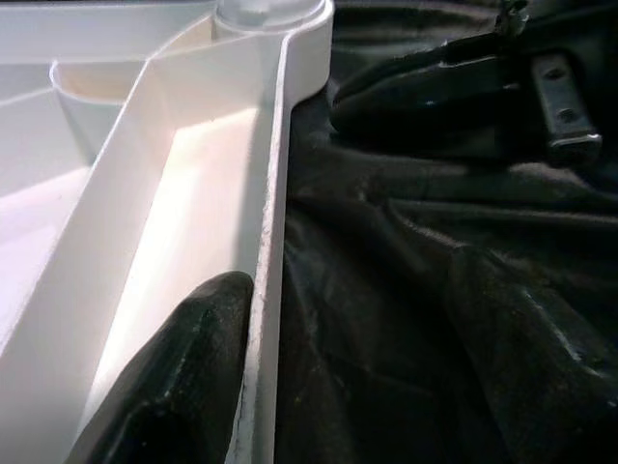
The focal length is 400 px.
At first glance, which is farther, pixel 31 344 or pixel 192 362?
pixel 31 344

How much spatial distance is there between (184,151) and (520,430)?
0.172 m

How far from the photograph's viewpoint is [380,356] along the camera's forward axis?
10.7 cm

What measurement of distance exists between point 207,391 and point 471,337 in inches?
2.27

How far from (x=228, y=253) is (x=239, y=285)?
5.8cm

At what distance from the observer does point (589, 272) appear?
0.125 m

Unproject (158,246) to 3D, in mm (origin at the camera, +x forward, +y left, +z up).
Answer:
(152, 60, -6)

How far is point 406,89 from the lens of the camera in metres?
0.145

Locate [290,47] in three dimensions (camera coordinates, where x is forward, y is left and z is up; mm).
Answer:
(174, 11, 82)

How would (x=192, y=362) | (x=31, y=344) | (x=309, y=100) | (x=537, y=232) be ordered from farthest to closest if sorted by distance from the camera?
(x=309, y=100) > (x=537, y=232) > (x=31, y=344) > (x=192, y=362)

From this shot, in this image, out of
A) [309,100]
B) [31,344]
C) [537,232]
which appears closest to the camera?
[31,344]

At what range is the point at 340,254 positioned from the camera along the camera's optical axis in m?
0.131

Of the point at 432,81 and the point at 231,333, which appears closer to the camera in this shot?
the point at 231,333

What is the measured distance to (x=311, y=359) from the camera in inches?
4.16

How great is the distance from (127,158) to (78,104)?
4.3cm

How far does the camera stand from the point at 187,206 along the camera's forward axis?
16.4cm

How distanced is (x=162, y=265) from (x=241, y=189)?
0.044m

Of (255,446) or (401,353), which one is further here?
(401,353)

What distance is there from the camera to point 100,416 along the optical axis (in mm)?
57

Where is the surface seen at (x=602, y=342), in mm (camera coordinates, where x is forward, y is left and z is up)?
(63, -46, -18)

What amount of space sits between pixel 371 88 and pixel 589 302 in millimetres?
104

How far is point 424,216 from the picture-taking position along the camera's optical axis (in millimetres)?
136

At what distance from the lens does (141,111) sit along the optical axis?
16.9cm
